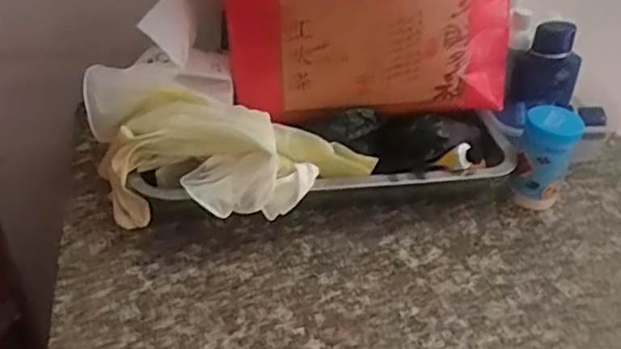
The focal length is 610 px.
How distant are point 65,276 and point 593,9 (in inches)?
26.44

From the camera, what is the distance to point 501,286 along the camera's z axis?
50.0 centimetres

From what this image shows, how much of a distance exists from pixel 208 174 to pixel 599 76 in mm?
584

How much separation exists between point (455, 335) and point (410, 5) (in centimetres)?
27.0

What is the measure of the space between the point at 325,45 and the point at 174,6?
14.0 centimetres

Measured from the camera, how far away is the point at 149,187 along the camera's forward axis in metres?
0.503

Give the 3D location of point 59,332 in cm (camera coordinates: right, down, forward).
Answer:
(-18.1, 11.4, 44.1)

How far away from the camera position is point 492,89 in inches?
22.61

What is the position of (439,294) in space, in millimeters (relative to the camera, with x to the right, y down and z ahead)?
(103, 96, 489)

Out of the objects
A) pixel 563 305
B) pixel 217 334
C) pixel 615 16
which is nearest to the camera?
pixel 217 334

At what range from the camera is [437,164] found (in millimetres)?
541

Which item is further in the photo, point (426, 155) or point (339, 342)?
point (426, 155)

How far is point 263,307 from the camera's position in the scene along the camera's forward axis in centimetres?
46.8

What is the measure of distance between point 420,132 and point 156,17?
10.08 inches

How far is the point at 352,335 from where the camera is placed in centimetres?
45.2

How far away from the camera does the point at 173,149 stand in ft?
1.659

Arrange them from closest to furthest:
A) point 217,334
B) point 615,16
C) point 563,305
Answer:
point 217,334, point 563,305, point 615,16

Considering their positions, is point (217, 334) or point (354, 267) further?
point (354, 267)

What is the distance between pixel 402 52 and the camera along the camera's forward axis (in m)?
0.527

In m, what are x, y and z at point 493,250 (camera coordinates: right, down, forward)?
(0.159, 0.067, 0.533)

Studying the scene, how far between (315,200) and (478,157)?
150 mm

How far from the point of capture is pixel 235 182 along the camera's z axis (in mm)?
489
